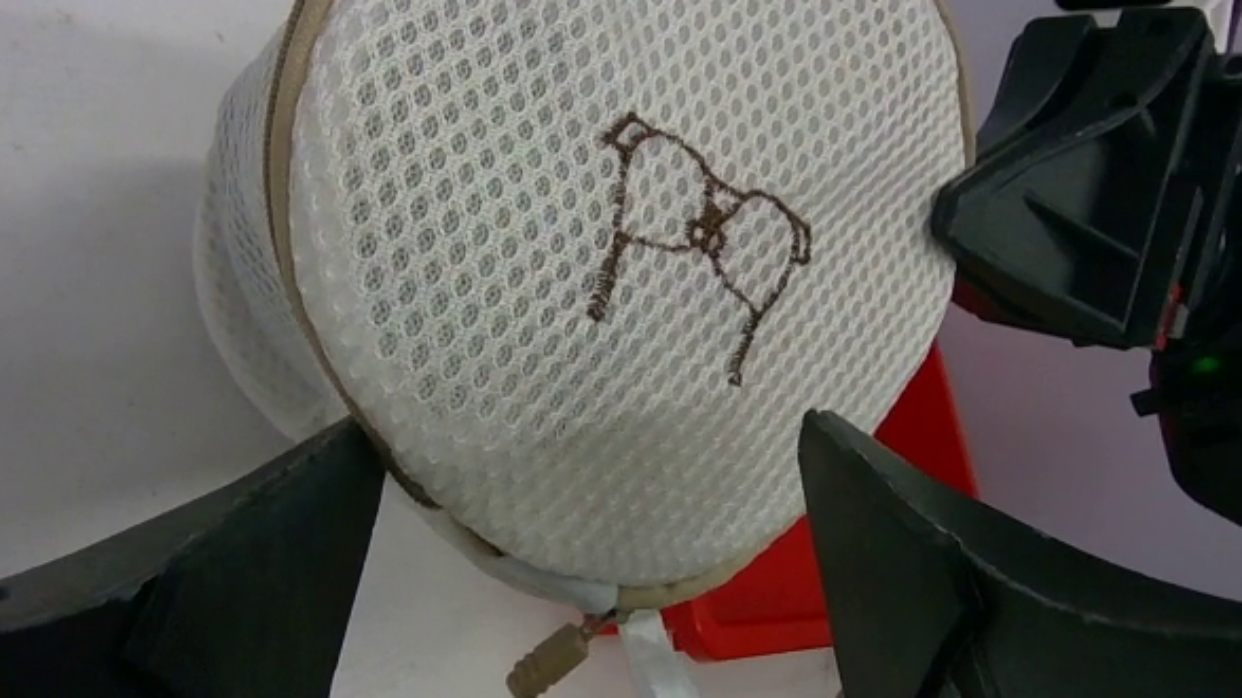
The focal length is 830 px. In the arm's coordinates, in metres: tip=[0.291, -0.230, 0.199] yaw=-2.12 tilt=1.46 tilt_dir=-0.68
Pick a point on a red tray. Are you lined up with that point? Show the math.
Red tray: at (741, 629)
Going straight down, the gripper lands at: (580, 429)
Offset right in the image ≈ 0.234 m
Offset up in the image ≈ 0.007 m (as if seen from straight overhead; perspective puts the point's pixel below the landing spot)
Image right, in the arm's axes = (cos(yaw), sin(yaw)) = (cos(-2.12), sin(-2.12)) = (-0.522, -0.853)
Image up, in the arm's axes = (-sin(yaw), cos(yaw)) = (0.853, -0.522)
Move = offset right · image right + offset up · image up = 0.234 · (-0.522, -0.853) + 0.007 · (0.853, -0.522) = (-0.116, -0.203) m
New position = tip + move = (0.291, -0.230) + (-0.116, -0.203) = (0.175, -0.433) m
Distance to move = √((-0.116)² + (-0.203)²) = 0.234 m
Lined up (within 0.02 m)? 0.234 ≥ 0.02, so no
